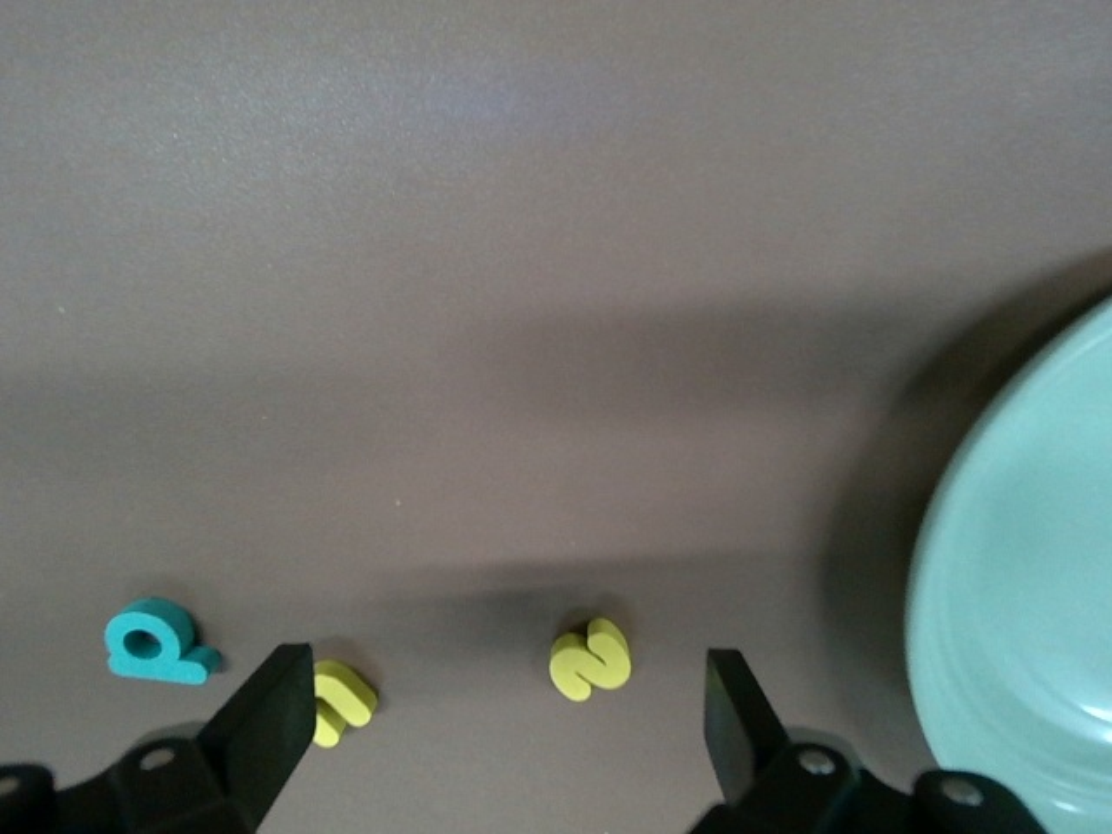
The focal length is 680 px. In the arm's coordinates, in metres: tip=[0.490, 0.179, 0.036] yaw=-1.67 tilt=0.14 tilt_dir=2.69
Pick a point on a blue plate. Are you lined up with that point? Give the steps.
Blue plate: at (1010, 591)
Spot straight below the gripper: (530, 579)
Gap right in the picture ≈ 0.142 m
Gap up in the picture ≈ 0.000 m
Picture right, in the arm's axes = (cos(yaw), sin(yaw)) = (cos(-1.67), sin(-1.67)) = (-0.099, -0.995)
Picture up, in the arm's axes = (-sin(yaw), cos(yaw)) = (0.995, -0.099)
Move = gap right · picture right + gap up · picture up = 0.142 · (-0.099, -0.995) + 0.000 · (0.995, -0.099) = (-0.014, -0.141) m
New position = tip + move = (0.490, 0.179) + (-0.014, -0.141) = (0.476, 0.038) m
Length of the move = √((-0.014)² + (-0.141)²) = 0.142 m
Lined up (within 0.02 m)? 0.142 ≥ 0.02, so no
